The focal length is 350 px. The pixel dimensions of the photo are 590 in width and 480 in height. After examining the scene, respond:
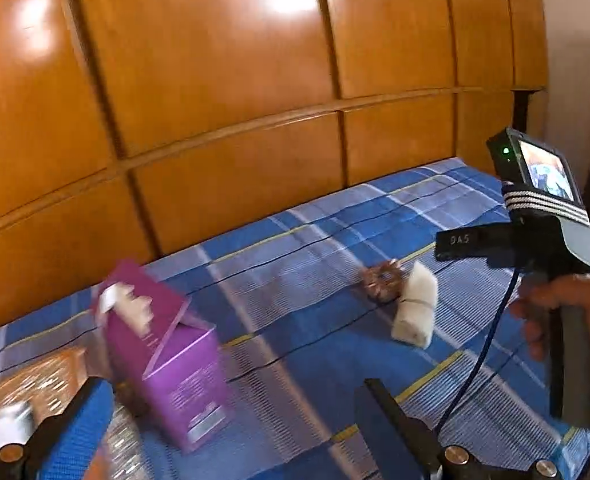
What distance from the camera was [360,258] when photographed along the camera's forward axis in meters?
0.492

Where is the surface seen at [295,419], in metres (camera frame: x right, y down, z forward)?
(0.005, 0.161, 0.289)

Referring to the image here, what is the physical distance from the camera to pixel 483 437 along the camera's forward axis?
247 millimetres

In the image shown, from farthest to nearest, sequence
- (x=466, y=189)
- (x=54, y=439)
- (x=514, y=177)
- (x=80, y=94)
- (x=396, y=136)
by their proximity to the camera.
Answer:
(x=396, y=136) → (x=466, y=189) → (x=80, y=94) → (x=514, y=177) → (x=54, y=439)

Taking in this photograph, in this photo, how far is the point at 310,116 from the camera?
602 mm

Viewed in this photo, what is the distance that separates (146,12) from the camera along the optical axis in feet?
1.261

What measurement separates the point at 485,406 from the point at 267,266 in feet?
1.096

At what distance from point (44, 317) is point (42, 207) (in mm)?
169

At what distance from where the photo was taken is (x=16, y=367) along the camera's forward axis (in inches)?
13.22

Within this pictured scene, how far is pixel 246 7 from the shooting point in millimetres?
456

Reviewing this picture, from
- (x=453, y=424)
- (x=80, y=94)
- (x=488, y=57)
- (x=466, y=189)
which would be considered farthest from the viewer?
(x=488, y=57)

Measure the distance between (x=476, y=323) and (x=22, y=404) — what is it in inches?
18.15

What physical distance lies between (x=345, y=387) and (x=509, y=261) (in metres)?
0.191

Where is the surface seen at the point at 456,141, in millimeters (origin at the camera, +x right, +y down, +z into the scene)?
(442, -271, 857)

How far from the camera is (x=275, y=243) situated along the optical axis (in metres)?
0.535

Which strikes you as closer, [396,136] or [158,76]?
[158,76]

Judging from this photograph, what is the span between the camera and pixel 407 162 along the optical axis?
30.73 inches

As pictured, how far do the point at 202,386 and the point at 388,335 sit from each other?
0.216m

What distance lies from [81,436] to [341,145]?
0.655 m

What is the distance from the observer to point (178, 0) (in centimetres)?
39.9

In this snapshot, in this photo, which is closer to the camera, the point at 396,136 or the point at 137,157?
the point at 137,157

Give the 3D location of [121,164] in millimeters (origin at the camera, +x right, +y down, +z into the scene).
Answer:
(-247, -116, 461)

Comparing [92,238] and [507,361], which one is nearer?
[507,361]
